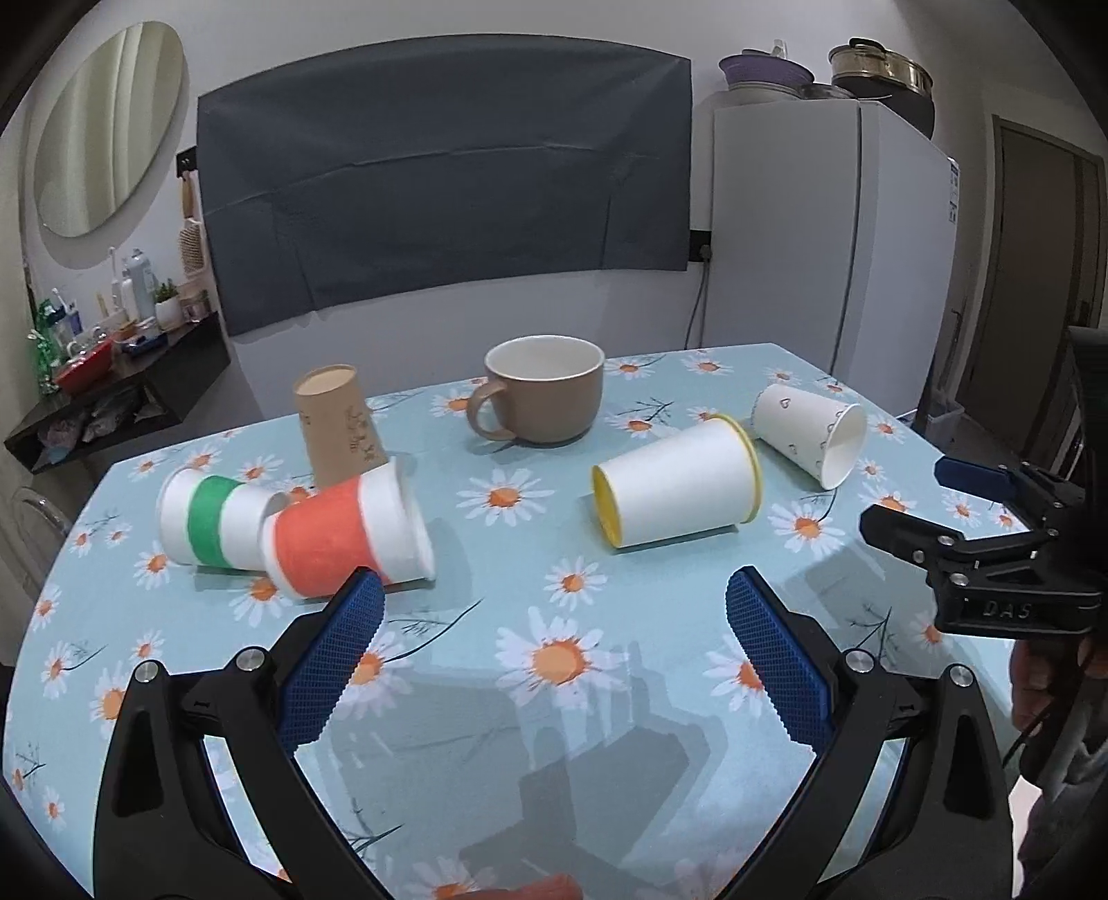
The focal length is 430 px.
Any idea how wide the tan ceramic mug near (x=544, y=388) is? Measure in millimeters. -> 95
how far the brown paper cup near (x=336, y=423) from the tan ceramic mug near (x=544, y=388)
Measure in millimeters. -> 156
